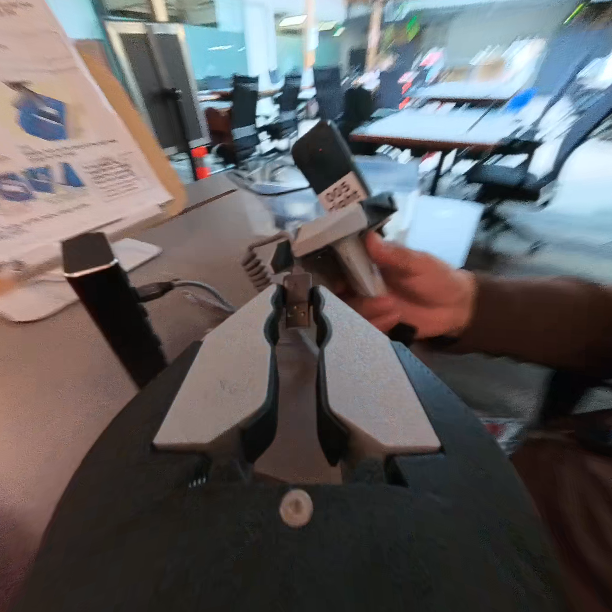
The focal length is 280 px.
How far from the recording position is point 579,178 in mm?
3256

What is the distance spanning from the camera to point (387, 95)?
2918mm

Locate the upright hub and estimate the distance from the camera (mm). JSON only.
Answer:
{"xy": [111, 301], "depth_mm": 151}

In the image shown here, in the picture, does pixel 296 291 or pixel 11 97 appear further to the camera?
pixel 11 97

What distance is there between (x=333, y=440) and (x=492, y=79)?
18.917ft

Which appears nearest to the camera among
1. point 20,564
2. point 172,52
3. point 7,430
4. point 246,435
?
point 246,435

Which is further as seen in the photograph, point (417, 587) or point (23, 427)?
point (23, 427)

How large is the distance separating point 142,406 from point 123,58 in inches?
40.69

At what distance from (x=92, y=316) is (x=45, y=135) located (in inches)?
13.59

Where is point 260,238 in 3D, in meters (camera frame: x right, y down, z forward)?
(-0.087, -0.128, 0.537)

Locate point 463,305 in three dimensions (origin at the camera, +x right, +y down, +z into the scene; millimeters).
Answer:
(149, 0, 268)

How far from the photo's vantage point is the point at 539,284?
0.29 m

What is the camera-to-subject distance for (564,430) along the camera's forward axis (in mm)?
277

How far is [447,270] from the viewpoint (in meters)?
0.25

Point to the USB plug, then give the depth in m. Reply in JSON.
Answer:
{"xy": [296, 304], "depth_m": 0.138}

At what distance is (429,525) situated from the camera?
0.05 metres

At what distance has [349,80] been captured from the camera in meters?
4.52

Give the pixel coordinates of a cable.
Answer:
[206, 287]

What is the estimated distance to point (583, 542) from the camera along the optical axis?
0.20 metres

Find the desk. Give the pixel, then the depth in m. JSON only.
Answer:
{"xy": [38, 394], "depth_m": 0.269}

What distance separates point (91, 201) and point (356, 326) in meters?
0.42
